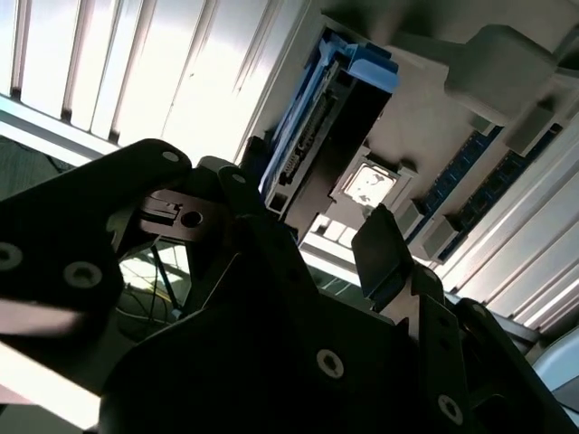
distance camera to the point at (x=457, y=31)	24.6 cm
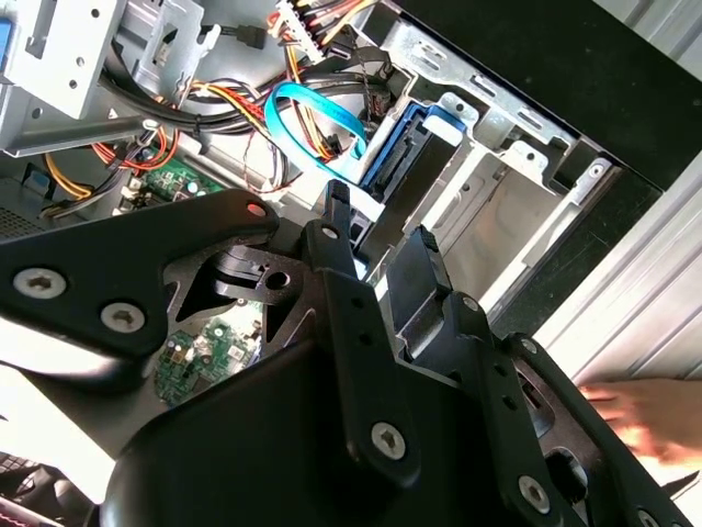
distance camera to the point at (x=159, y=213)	8.9 cm
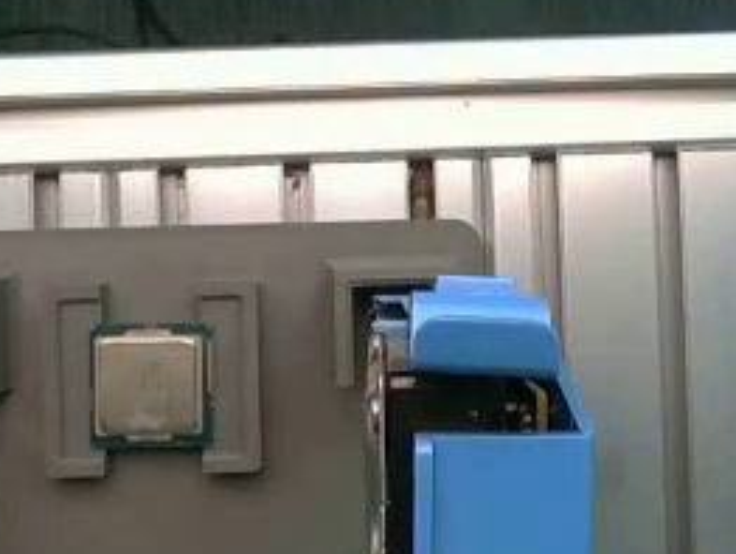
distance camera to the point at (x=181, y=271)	34.7 cm
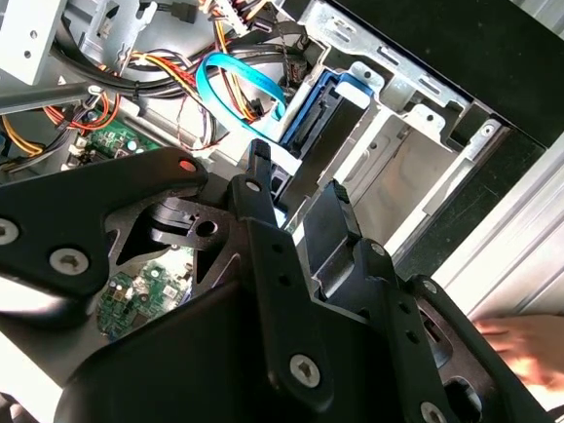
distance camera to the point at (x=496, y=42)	15.6 cm
